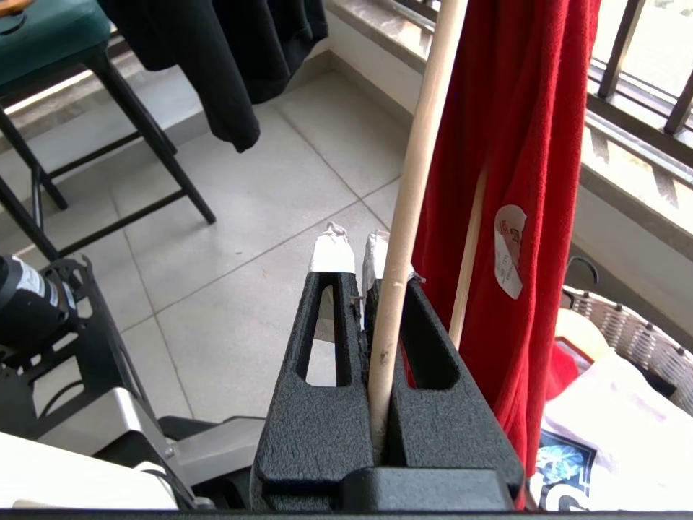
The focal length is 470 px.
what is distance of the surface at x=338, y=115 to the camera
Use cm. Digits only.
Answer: 151.0
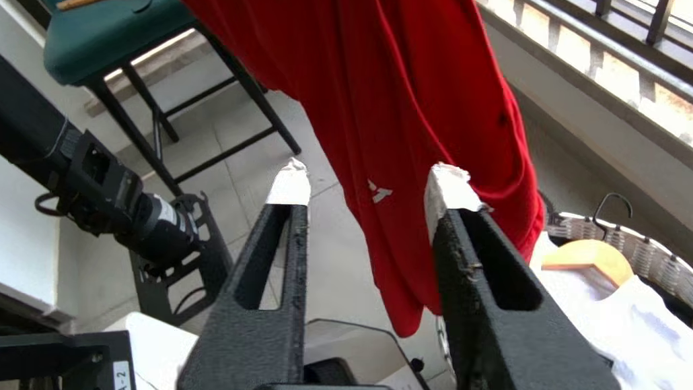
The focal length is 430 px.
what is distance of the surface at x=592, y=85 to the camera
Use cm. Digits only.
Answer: 91.4
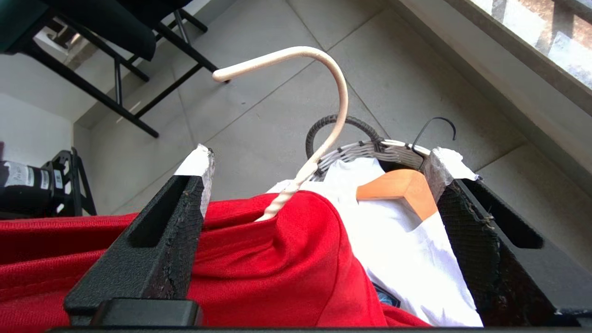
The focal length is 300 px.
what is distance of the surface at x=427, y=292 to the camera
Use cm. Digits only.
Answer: 36.9
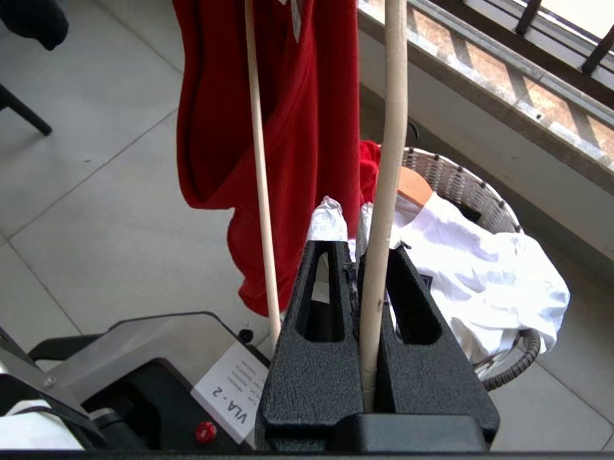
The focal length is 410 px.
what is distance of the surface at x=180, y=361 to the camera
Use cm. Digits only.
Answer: 61.5
